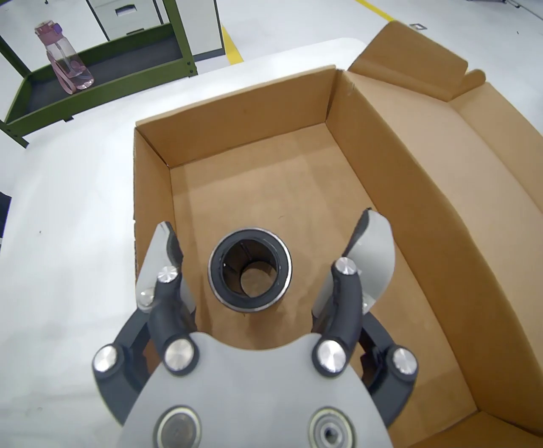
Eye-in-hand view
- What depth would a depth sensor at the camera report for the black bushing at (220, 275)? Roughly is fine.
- 0.12 m.
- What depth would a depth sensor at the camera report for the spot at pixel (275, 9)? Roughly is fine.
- 1.60 m.
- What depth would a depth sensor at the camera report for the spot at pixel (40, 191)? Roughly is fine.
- 0.26 m.
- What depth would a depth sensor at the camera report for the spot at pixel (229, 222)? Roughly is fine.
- 0.21 m.
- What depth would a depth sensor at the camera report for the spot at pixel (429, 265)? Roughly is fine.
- 0.15 m.
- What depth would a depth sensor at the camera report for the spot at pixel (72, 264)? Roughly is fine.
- 0.21 m.
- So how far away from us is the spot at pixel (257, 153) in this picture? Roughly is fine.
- 0.23 m.
